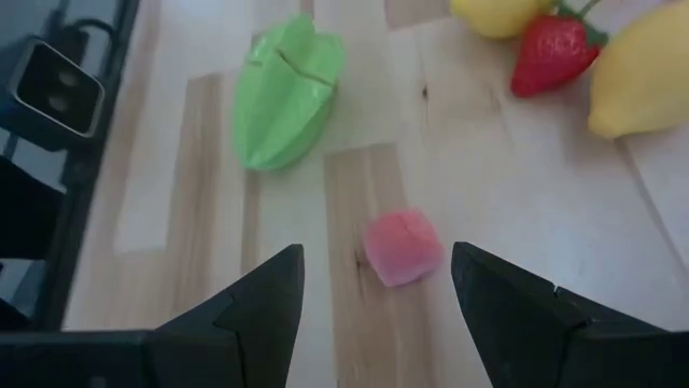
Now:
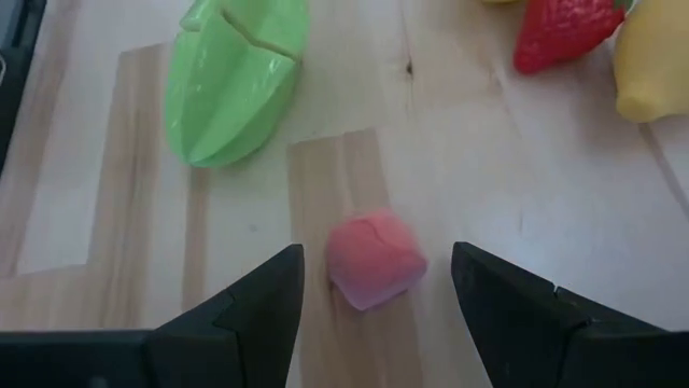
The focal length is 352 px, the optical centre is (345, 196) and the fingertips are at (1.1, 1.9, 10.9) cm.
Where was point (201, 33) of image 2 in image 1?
[264, 68]
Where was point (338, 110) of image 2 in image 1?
[365, 126]
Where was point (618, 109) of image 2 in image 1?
[590, 128]
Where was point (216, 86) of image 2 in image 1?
[272, 108]
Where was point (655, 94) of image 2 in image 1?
[616, 116]
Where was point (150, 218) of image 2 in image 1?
[214, 212]
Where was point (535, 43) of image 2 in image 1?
[527, 74]
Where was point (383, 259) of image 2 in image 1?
[410, 246]
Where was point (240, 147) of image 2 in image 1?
[288, 155]
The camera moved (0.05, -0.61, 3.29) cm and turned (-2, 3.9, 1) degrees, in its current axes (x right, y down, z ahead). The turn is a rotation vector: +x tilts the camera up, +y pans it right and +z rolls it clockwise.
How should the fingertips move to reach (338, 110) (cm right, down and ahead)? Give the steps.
Match in image 1: (365, 126)
Lens distortion: small
Corrected for the turn = (365, 126) rotated by (2, -3.9, -1) degrees = (340, 113)
Shift in y = 113 - 110 = 3 px, too small to triangulate
Estimated depth ≈ 14.8 cm
Right of the camera = (x - centre x) * depth / focal length = (338 - 345) * 14.8 / 352 = -0.3 cm
Down from the camera = (y - centre y) * depth / focal length = (110 - 196) * 14.8 / 352 = -3.6 cm
From the fingertips = (right, down, depth) - fingertips = (-0.3, -3.6, 14.8) - (1.1, 1.9, 10.9) = (-1.4, -5.5, 3.9) cm
Between the fingers? no
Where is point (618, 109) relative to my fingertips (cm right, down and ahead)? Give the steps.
Match in image 1: (590, 128)
Lens distortion: small
Corrected for the turn = (590, 128) rotated by (2, -3.9, -1) degrees = (556, 114)
Shift in x = 556 - 618 = -62 px
Pixels from centre = 556 - 345 = 211 px
Depth = (focal length * move right - pixels from centre * move ahead) / shift = (352 * 0.05 - 211 * 3.29) / (-62) = (17.6 - 694.19) / (-62) = -676.59 / (-62) = 10.9 cm
Right of the camera = (x - centre x) * depth / focal length = (618 - 345) * 10.9 / 352 = 8.5 cm
Down from the camera = (y - centre y) * depth / focal length = (109 - 196) * 10.9 / 352 = -2.7 cm
From the fingertips = (right, down, depth) - fingertips = (8.5, -2.7, 10.9) - (1.1, 1.9, 10.9) = (7.4, -4.6, 0.0) cm
Between the fingers? no
